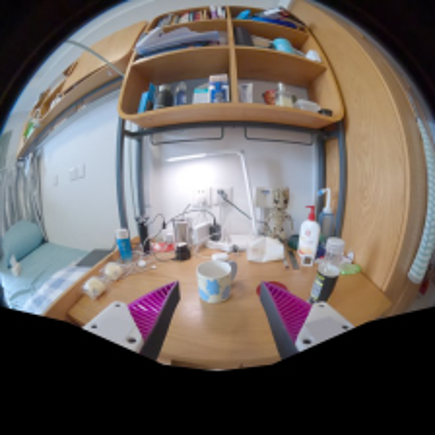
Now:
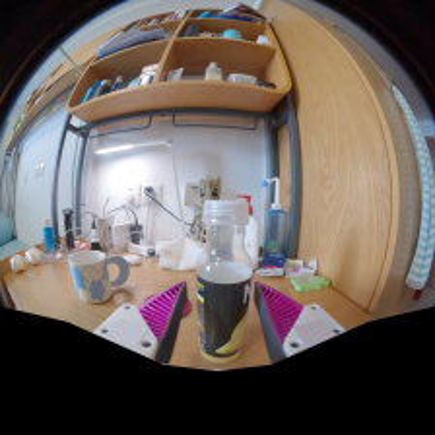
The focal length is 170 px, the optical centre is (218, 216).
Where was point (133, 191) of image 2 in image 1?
[204, 193]
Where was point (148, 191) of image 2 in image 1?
[221, 193]
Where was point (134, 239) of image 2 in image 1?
[214, 237]
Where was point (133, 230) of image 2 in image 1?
[212, 229]
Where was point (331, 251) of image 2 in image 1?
[363, 248]
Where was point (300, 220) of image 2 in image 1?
[343, 221]
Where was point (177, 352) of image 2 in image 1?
hidden
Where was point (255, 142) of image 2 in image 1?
[306, 150]
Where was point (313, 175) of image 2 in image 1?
[356, 191]
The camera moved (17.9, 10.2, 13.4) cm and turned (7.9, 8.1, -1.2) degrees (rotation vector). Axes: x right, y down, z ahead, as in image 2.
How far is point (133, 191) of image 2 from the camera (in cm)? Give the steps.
Same point in image 1: (204, 193)
Lens distortion: too large to triangulate
Depth ≈ 62.9 cm
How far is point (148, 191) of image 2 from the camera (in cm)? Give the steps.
Same point in image 1: (221, 193)
Lens distortion: too large to triangulate
Depth ≈ 62.8 cm
